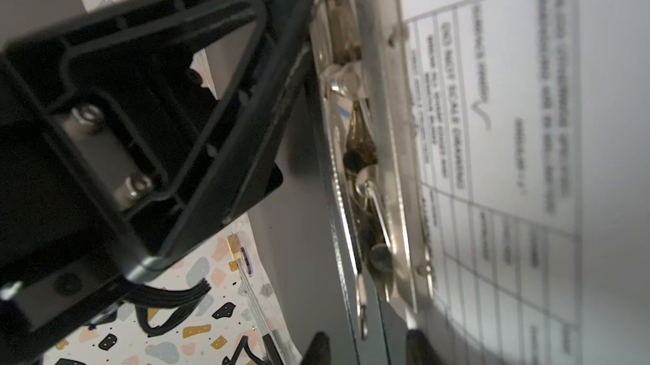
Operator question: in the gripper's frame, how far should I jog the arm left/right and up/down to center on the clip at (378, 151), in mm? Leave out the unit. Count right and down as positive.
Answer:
(4, -52)
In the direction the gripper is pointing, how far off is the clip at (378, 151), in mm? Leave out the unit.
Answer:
13
